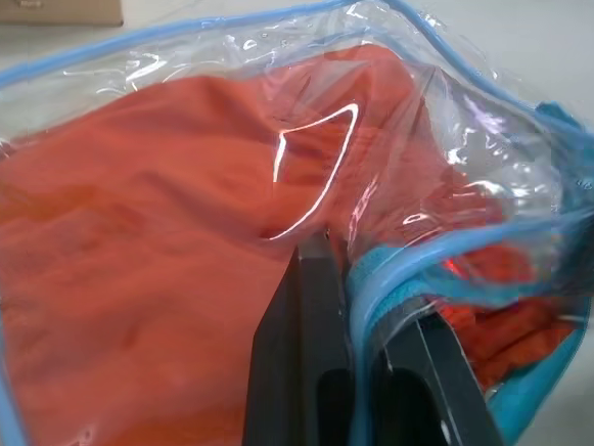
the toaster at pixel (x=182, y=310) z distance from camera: can't see any toaster
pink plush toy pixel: pink plush toy not visible
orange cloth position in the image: (x=168, y=225)
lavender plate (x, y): no lavender plate visible
